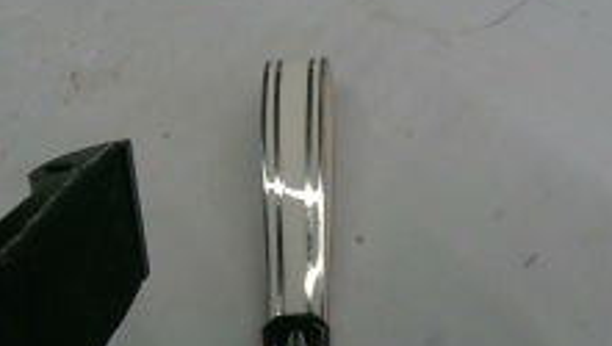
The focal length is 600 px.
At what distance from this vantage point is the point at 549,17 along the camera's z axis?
0.188 metres

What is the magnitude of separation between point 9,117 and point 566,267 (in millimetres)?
172

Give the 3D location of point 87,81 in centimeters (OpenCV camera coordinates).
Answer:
(-7.1, -3.0, 20.2)

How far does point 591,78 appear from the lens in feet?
0.575

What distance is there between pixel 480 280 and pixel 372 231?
0.102ft

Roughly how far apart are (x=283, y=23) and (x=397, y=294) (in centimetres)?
10.0

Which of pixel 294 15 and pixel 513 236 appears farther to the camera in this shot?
pixel 294 15

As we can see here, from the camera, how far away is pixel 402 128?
6.96 inches

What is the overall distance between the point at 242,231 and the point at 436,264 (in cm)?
5.3

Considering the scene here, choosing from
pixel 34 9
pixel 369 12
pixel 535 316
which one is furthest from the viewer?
pixel 34 9

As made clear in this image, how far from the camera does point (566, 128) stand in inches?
6.65

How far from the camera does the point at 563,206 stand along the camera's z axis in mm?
158

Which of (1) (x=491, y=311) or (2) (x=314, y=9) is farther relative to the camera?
(2) (x=314, y=9)

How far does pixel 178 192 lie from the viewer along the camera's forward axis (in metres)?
0.177

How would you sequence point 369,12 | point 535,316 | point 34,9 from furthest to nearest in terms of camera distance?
point 34,9, point 369,12, point 535,316

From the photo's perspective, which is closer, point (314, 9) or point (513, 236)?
point (513, 236)

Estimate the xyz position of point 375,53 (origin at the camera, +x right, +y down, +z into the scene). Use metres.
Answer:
(0.023, -0.038, 0.191)

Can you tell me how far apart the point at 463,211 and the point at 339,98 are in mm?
52

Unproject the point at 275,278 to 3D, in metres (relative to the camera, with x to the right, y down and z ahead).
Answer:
(-0.007, 0.025, 0.149)

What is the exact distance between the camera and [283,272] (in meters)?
0.149

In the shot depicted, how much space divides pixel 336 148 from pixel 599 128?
77mm

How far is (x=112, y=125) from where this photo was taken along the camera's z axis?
7.54 inches

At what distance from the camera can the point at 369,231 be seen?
0.163 m
